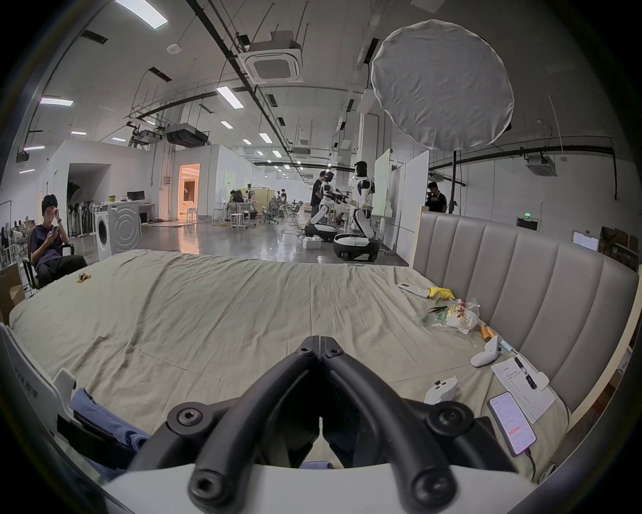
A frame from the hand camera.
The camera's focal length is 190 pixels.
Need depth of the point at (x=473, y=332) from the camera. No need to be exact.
Approximately 44 cm

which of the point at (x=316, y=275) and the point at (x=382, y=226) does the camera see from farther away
The point at (x=382, y=226)

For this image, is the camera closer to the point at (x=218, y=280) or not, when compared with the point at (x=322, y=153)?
Yes

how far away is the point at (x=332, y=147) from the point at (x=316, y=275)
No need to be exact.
Approximately 748 cm

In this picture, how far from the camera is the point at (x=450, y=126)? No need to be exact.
Approximately 74 cm

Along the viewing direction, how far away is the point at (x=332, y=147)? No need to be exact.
Approximately 681 cm

